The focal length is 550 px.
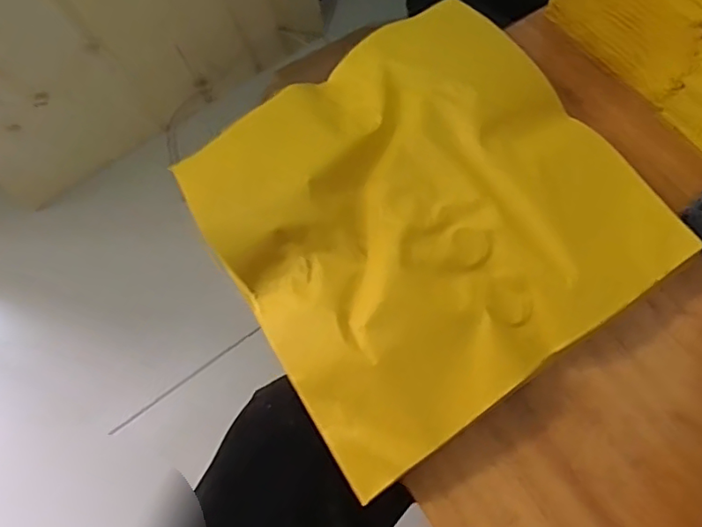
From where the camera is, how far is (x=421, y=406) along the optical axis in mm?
347

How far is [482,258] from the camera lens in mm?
378

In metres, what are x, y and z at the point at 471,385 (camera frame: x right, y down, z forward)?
(0.079, 0.078, 0.350)

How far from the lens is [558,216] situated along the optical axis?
379 millimetres

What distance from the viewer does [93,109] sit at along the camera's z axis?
92.3 cm

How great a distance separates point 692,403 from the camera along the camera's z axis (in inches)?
13.72

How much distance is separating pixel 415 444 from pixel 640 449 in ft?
0.50

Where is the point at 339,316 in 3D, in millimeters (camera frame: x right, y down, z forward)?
(-6, 35, 377)

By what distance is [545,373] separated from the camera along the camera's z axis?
0.37 meters

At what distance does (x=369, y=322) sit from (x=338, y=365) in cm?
3.4

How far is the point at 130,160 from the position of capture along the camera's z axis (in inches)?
40.34

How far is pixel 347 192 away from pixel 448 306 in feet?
0.37

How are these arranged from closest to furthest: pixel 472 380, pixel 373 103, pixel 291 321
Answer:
pixel 472 380, pixel 291 321, pixel 373 103

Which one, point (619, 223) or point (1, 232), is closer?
point (619, 223)

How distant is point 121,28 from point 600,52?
27.70 inches

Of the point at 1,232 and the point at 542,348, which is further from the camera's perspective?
the point at 1,232

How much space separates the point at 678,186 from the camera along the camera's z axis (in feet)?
1.34

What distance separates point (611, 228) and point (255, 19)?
0.81m

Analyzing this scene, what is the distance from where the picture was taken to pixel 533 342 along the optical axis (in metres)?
0.36

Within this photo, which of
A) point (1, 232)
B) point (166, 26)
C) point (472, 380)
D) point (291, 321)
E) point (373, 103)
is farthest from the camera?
point (1, 232)

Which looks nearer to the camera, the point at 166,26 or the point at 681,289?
the point at 681,289

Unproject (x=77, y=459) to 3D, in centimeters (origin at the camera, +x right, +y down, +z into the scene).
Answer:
(-54.3, 39.5, 123.0)

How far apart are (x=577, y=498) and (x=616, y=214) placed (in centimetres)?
19.4
